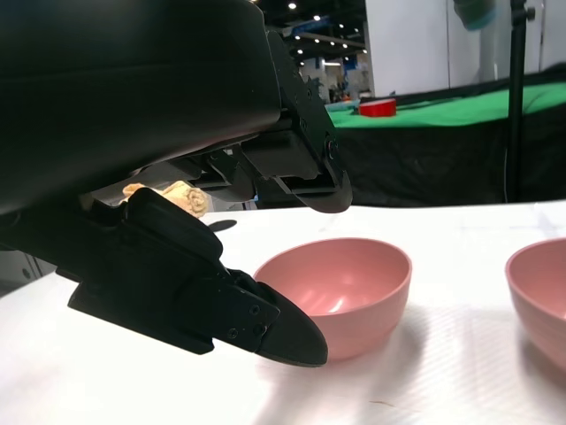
Would you say the spot at pixel (334, 51) lies more than 3 m from where the camera is? (Y/N) Answer: Y
Between the spot at pixel (508, 48) and the spot at pixel (195, 359), how far is it? Answer: 1.621 m
does the spot at pixel (186, 227) sit closer to the lens than the spot at pixel (195, 359) does
(Y/N) Answer: Y
Is the spot at pixel (454, 104) in front of the spot at pixel (533, 377), as seen from the camera? (Y/N) Answer: N
How far from the camera would you say the spot at pixel (520, 308) is? Answer: 0.201 m
What distance separates the spot at pixel (508, 48) from the camera? Answer: 1.360 m
Can you measure the spot at pixel (520, 308) to the spot at pixel (186, 227)? Answer: 0.200 m
